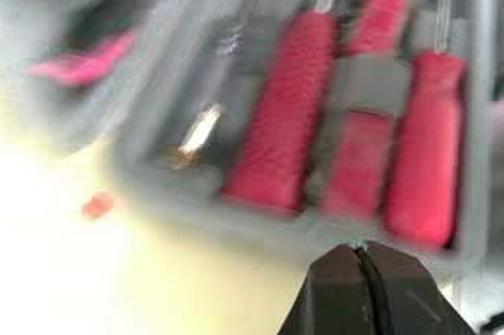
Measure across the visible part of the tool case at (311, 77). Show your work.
Actual size ≈ 13.3 cm
Edges: (144, 32), (487, 125)
Size in the image = √((487 − 144)² + (125 − 32)²) = 355 px
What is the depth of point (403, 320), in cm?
6.7
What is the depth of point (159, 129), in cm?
17.2
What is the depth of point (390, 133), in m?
0.182
